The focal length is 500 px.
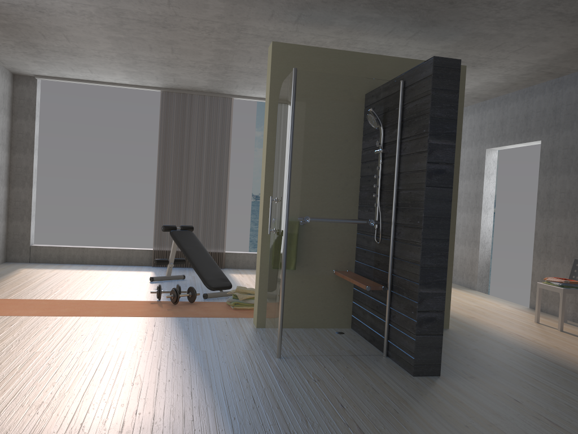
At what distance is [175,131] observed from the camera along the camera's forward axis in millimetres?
7778

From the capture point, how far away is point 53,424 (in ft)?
7.87

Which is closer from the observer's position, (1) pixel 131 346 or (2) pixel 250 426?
(2) pixel 250 426

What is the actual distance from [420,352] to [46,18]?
4.55 m

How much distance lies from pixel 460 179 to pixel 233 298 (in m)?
4.46

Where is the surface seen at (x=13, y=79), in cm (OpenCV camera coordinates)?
(-404, -201, 733)

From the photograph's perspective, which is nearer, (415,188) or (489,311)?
(415,188)

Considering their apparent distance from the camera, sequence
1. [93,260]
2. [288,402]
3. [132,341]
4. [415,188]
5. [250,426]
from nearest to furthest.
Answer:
[250,426], [288,402], [415,188], [132,341], [93,260]

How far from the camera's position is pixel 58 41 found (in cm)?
558

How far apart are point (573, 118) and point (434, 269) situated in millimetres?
3474

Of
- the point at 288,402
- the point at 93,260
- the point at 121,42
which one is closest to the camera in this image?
the point at 288,402

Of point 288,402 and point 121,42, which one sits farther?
point 121,42

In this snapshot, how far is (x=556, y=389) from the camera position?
329cm

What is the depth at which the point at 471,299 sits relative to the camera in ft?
21.3

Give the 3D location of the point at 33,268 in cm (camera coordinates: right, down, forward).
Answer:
(-357, 72, 699)

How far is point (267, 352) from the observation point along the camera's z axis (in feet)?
12.3

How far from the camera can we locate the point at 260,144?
39067 millimetres

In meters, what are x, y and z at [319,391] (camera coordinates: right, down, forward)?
(0.18, 1.05, 3.00)

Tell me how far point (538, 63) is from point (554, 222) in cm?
181

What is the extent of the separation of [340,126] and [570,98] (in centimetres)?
355

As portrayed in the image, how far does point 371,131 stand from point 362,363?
1.68 metres

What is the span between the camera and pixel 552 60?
207 inches

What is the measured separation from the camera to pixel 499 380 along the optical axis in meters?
3.40
